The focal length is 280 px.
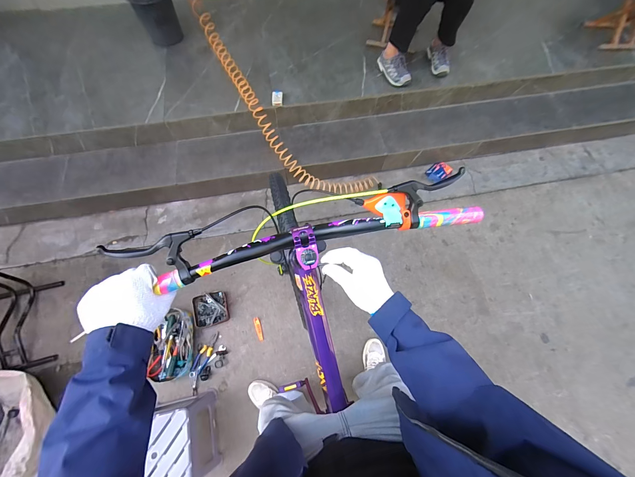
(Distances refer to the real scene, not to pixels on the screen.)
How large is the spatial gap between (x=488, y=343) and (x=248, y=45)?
2.077m

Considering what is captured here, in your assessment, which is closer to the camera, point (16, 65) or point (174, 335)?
point (174, 335)

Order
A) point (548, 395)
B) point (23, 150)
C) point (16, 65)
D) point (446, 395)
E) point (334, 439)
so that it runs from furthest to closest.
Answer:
point (16, 65)
point (23, 150)
point (548, 395)
point (334, 439)
point (446, 395)

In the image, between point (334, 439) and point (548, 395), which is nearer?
point (334, 439)

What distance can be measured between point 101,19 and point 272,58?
1.118 meters

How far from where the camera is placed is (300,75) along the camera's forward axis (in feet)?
5.235

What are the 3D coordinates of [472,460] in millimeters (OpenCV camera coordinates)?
(144, 207, 258)

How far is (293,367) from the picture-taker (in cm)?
128.7

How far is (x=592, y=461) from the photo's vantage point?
0.273 metres

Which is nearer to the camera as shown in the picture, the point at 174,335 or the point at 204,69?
the point at 174,335

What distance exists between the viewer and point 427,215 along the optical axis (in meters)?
0.514

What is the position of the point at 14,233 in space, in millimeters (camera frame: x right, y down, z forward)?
(-1551, -26, 1418)

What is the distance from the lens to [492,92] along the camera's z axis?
63.73 inches

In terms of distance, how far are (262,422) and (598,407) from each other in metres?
1.437

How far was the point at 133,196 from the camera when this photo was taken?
4.868ft

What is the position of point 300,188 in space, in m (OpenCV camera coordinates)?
(-0.100, -0.289, 1.598)

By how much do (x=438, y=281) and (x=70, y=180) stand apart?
6.622ft

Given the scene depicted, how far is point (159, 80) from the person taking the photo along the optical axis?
153.1 centimetres

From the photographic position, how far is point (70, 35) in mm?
1642

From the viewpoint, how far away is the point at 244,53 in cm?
161.7

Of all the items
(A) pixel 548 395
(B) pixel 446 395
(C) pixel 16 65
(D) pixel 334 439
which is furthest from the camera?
(C) pixel 16 65

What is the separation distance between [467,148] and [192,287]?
1715mm

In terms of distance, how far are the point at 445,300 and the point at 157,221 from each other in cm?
158.6
